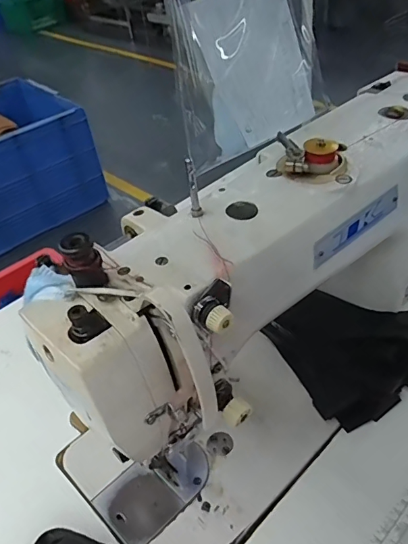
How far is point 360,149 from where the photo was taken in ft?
1.158

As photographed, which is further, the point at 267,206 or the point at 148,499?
the point at 148,499

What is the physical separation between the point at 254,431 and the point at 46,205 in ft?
6.368

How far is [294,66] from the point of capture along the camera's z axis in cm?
72.0

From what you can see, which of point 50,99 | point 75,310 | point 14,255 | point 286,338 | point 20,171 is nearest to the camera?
point 75,310

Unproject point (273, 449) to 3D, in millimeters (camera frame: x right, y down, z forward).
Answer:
(64, 163, 397)

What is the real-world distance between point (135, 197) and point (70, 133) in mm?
405

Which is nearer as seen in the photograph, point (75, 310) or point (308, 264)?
point (75, 310)

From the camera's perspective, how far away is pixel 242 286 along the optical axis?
27.0 cm

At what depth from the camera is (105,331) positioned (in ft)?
0.771

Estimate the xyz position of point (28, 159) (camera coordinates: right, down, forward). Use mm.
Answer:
(-742, -473, 2019)

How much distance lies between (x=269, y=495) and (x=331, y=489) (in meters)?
0.054

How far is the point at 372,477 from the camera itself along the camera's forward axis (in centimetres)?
37.1

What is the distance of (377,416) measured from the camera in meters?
0.404

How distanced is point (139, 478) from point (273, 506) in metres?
0.119

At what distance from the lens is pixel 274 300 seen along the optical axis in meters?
0.291

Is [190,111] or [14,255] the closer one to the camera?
[190,111]

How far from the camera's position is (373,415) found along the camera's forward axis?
40.6 centimetres

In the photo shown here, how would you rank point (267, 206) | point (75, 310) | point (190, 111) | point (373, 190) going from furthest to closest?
point (190, 111) > point (373, 190) > point (267, 206) > point (75, 310)

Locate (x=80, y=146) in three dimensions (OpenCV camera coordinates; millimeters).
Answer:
(-556, -562, 2138)

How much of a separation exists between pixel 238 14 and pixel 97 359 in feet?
1.967

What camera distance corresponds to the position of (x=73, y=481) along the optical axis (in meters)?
0.398

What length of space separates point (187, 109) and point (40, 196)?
1.620 m
